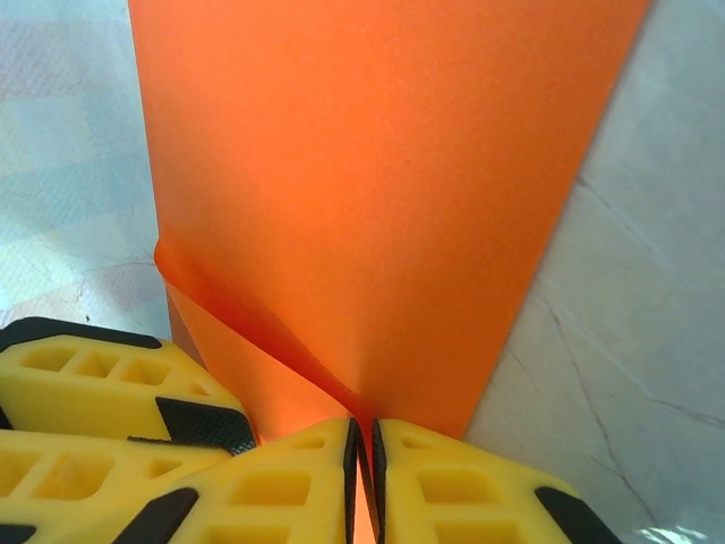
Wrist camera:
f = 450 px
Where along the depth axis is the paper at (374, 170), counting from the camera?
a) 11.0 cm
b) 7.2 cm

b)

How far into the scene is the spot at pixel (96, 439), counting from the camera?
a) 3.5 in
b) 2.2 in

a)

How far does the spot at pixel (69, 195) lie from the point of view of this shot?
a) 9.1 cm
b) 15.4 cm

b)

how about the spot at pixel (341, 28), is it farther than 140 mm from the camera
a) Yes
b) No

b)

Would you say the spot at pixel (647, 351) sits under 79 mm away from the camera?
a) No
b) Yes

b)

